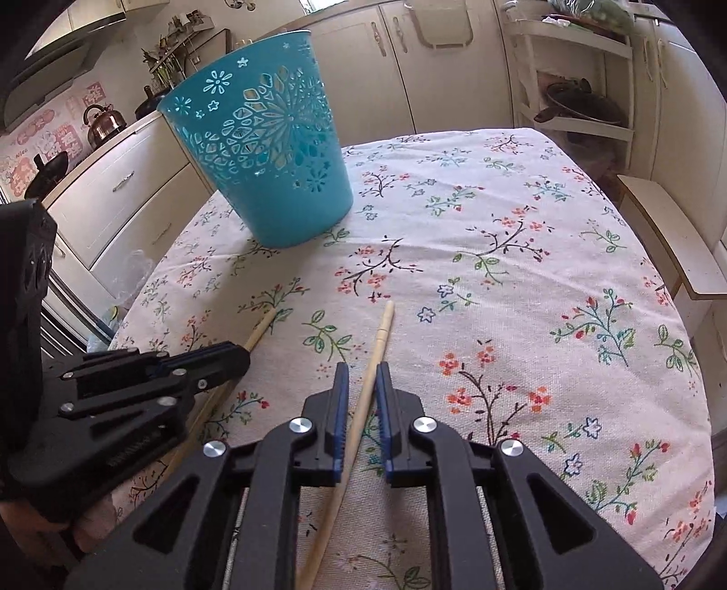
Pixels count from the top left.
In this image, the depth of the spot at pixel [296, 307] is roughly 6.9 inches.
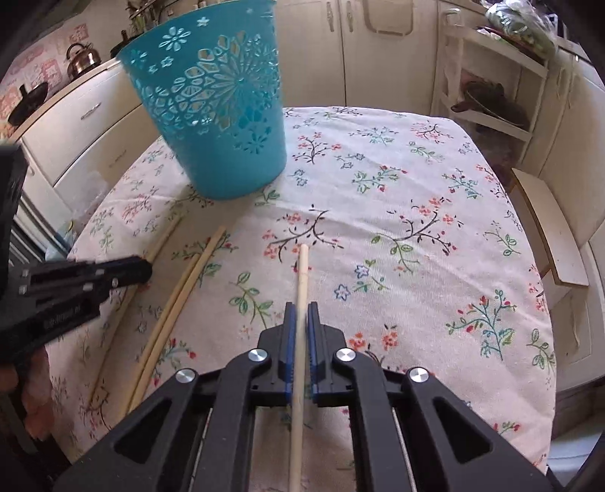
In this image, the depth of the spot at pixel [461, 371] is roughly 3.6 inches.
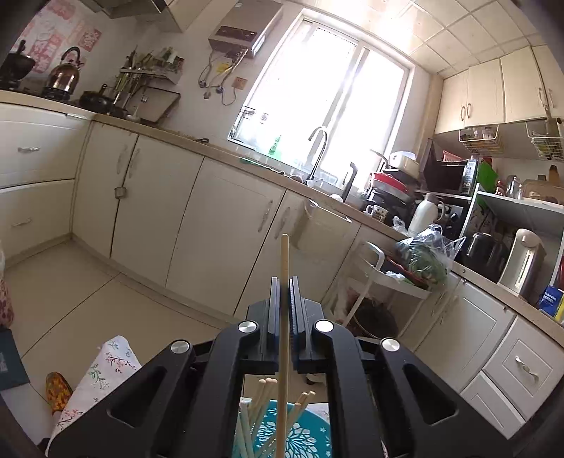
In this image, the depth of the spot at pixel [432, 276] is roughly 26.3 inches.
